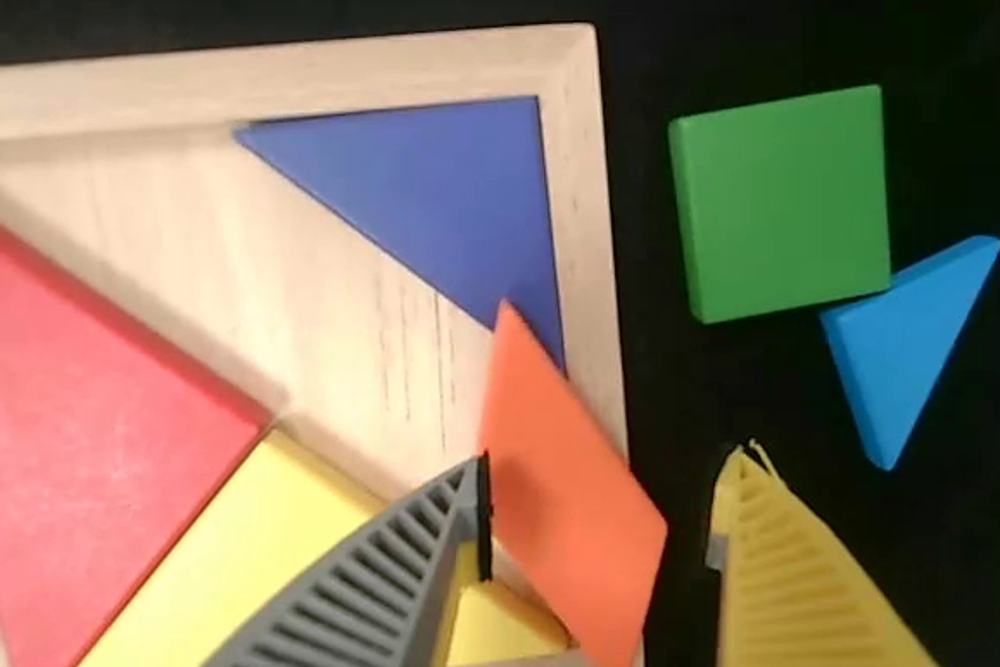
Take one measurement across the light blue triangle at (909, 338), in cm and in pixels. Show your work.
True size ≈ 2.4 cm
Endpoints: (841, 304), (949, 358)
Size in pixels = √((949 − 841)² + (358 − 304)²) = 121 px
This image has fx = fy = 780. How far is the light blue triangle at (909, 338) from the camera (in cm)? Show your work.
Distance from the camera = focal length × true size ÷ size in pixels = 780 × 2.4 ÷ 121 = 15.5 cm
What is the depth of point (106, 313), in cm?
13.3
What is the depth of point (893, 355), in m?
0.149
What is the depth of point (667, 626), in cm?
16.4
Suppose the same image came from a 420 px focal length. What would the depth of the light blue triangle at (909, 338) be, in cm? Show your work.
Distance from the camera = focal length × true size ÷ size in pixels = 420 × 2.4 ÷ 121 = 8.3 cm
